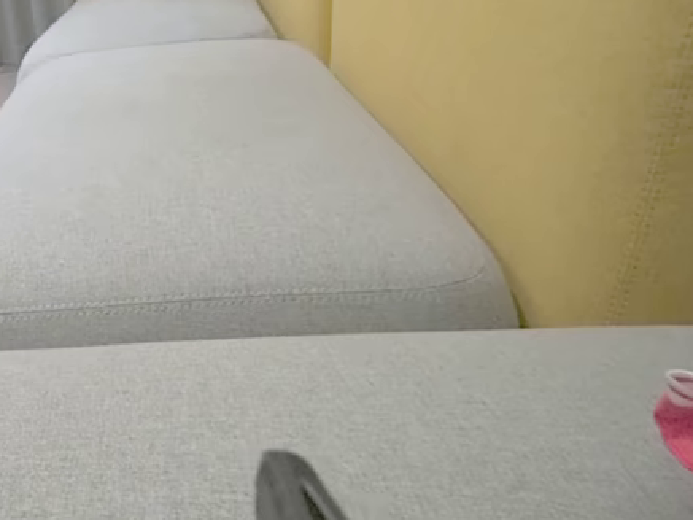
> what is distance of the surface at (282, 0) to the camera
Give it in inches.
80.6 in.
> what is distance of the surface at (178, 364) to the camera
Give it in inches.
17.4 in.
> what is distance of the surface at (100, 24) to the camera
Give it in inches.
76.9 in.
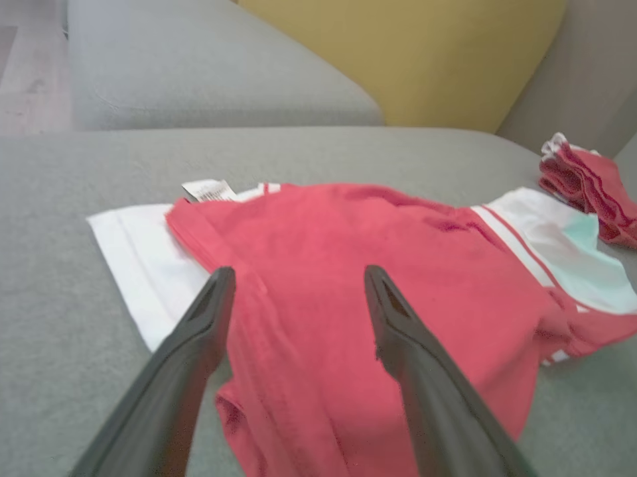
> what is distance of the surface at (464, 46) to the camera
Give it in inches.
24.0 in.
> what is distance of the surface at (576, 450) to the camera
Give it in inches.
7.2 in.
> what is distance of the surface at (54, 261) to the camera
Give it in inches.
6.8 in.
